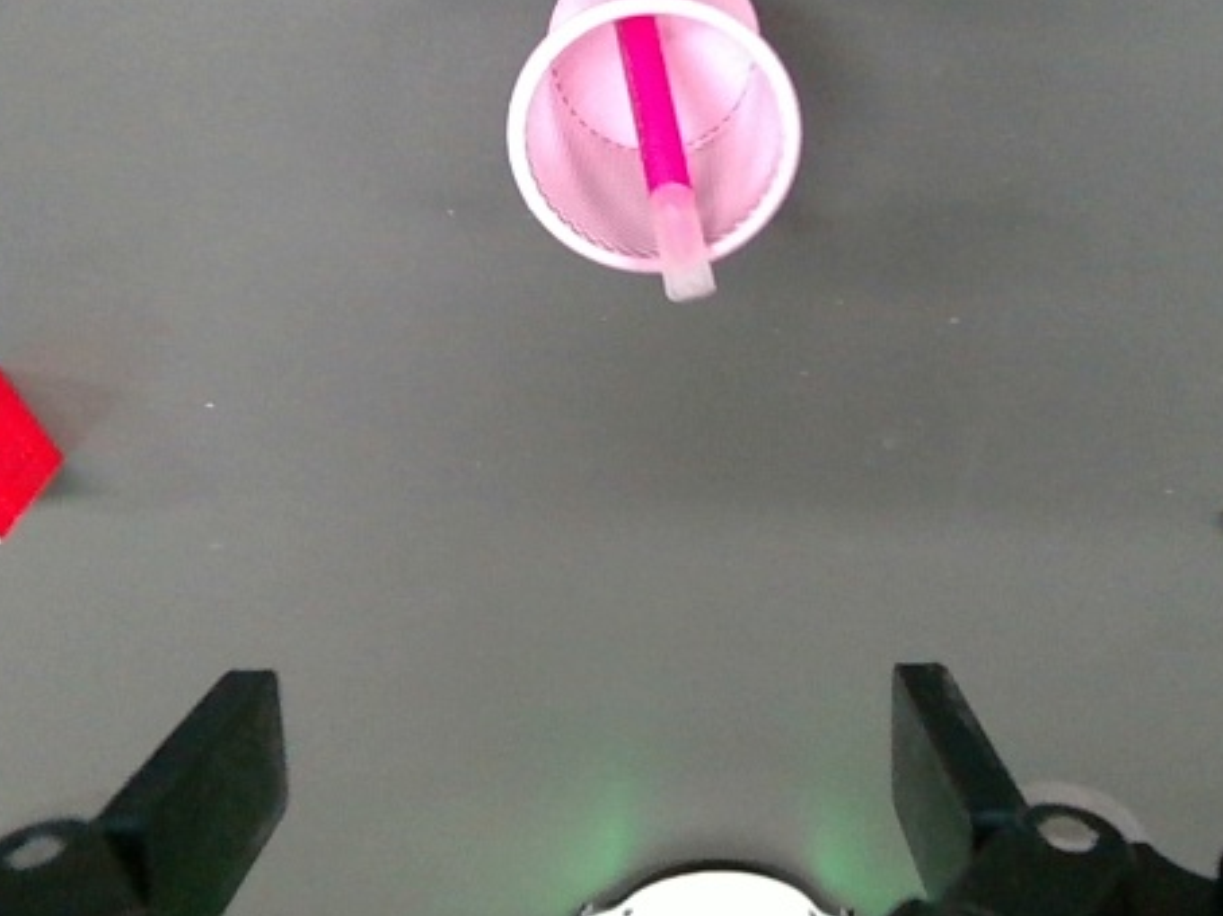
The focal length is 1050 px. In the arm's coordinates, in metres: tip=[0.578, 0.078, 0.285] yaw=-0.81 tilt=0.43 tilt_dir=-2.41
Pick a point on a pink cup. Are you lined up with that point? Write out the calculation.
Pink cup: at (580, 160)
Going straight down, the gripper lands at: (637, 133)
Error right in the picture ≈ -0.020 m
Error up in the picture ≈ 0.001 m
Picture right, in the arm's axes = (cos(yaw), sin(yaw)) = (cos(-0.81), sin(-0.81)) = (0.689, -0.724)
Picture up, in the arm's axes = (-sin(yaw), cos(yaw)) = (0.724, 0.689)
Move = error right × picture right + error up × picture up = -0.020 × (0.689, -0.724) + 0.001 × (0.724, 0.689) = (-0.013, 0.015) m
New position = tip + move = (0.578, 0.078) + (-0.013, 0.015) = (0.565, 0.093) m
Length of the move = √((-0.013)² + 0.015²) = 0.01985 m
Lined up (within 0.02 m)? 0.01985 < 0.02, so yes
